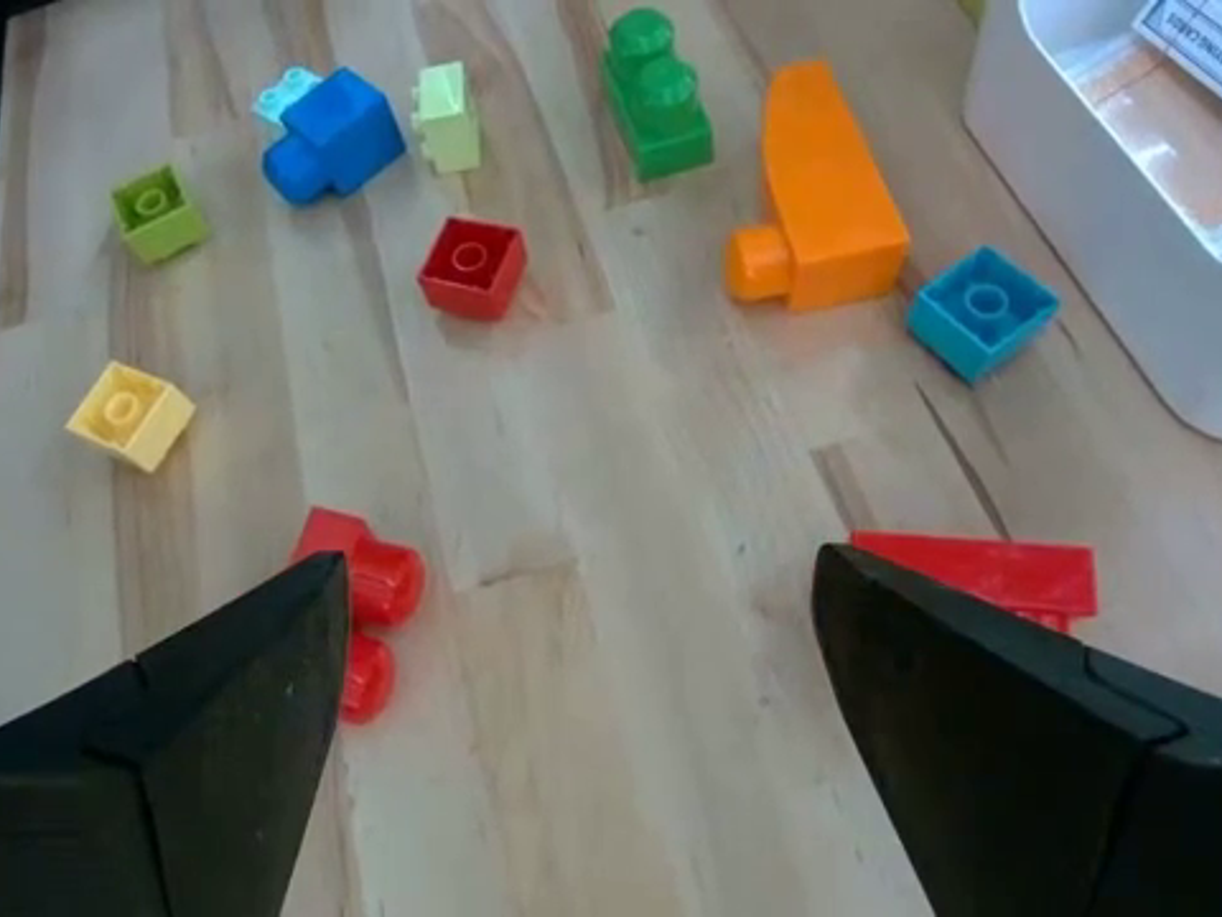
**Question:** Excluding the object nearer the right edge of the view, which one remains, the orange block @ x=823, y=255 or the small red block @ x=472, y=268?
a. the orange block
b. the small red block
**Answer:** b. the small red block

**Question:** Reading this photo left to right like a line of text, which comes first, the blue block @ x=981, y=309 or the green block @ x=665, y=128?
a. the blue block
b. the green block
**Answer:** b. the green block

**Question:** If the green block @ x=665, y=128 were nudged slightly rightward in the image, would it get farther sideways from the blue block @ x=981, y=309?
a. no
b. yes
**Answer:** a. no

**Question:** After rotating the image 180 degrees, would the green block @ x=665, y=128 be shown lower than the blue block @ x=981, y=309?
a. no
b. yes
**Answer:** b. yes

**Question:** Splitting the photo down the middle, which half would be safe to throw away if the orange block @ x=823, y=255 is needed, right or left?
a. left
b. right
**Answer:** a. left

